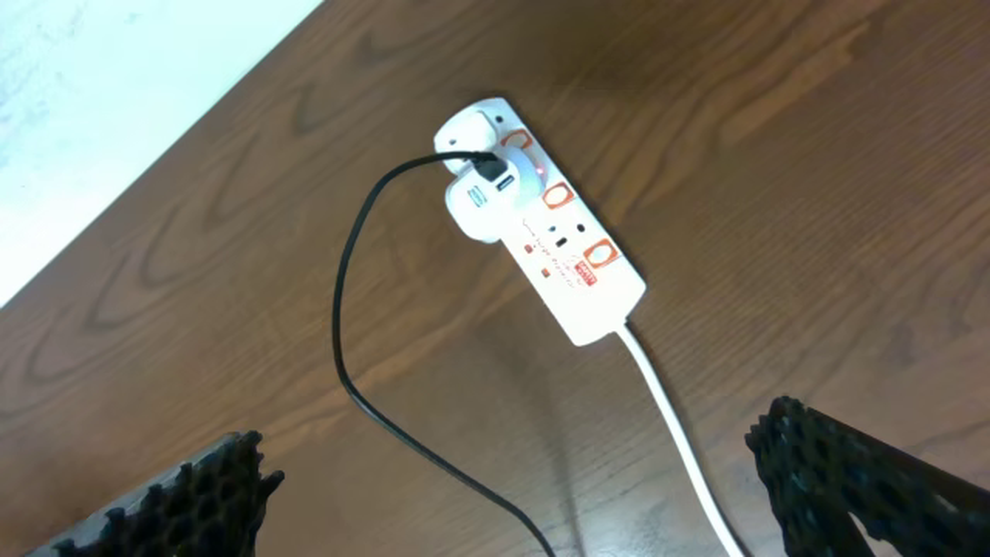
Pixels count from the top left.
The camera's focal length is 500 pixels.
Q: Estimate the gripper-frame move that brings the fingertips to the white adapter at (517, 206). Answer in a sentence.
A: It's 1.7 cm right, 3.0 cm down and 26.6 cm forward.
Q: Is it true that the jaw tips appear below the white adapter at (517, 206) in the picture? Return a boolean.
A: True.
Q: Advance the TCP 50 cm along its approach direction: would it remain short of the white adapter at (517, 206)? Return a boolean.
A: False
